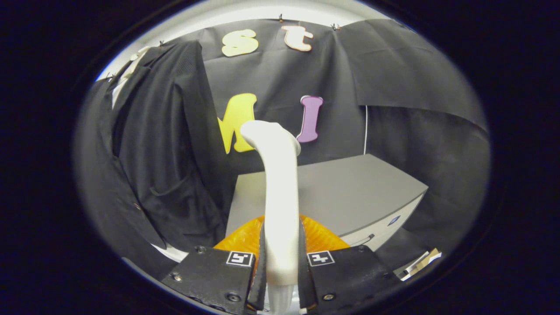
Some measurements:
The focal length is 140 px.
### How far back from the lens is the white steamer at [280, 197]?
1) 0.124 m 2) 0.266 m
1)

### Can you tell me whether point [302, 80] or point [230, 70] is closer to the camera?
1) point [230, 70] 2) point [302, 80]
1)

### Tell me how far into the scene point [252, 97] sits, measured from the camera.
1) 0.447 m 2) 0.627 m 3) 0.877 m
2)

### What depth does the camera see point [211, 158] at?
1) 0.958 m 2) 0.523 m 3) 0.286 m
3)

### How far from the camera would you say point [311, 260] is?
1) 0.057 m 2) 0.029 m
1)

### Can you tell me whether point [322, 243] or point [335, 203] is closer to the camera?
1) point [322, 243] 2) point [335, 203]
1)

